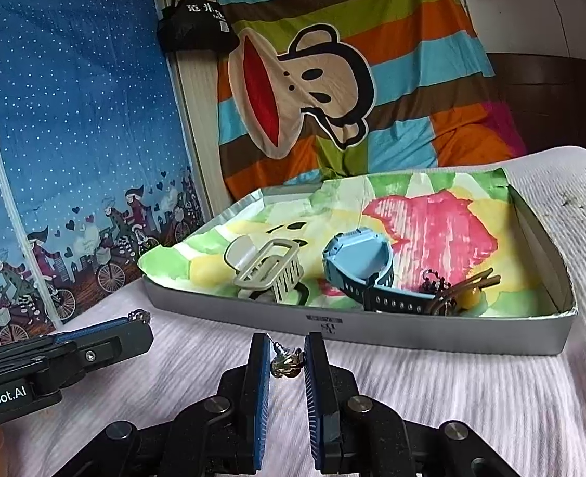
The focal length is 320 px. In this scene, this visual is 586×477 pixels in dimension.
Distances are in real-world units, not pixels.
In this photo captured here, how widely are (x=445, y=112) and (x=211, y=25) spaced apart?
101.6 cm

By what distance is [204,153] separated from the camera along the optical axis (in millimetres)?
1338

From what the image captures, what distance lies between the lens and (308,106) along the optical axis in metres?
1.308

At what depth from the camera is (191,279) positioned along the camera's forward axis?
301 mm

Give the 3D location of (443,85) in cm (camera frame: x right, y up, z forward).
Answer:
(63.6, 65.4, 113.6)

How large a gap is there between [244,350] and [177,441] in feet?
0.498

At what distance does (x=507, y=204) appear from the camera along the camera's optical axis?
295mm

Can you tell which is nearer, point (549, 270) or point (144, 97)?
point (549, 270)

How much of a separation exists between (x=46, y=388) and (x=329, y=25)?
5.513 ft

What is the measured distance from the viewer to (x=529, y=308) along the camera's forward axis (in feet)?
0.579

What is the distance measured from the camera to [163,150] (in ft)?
3.455

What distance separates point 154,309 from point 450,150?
1.126 m

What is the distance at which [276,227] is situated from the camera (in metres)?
0.395

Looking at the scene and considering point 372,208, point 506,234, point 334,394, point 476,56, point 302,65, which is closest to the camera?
point 334,394

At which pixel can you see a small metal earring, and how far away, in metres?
[286,363], 0.106 metres

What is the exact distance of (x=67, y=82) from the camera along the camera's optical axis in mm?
696

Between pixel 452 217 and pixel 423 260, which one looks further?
pixel 452 217

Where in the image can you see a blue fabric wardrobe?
(20,118)

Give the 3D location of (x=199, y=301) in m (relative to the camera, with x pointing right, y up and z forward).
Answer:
(-0.072, -0.048, 0.236)
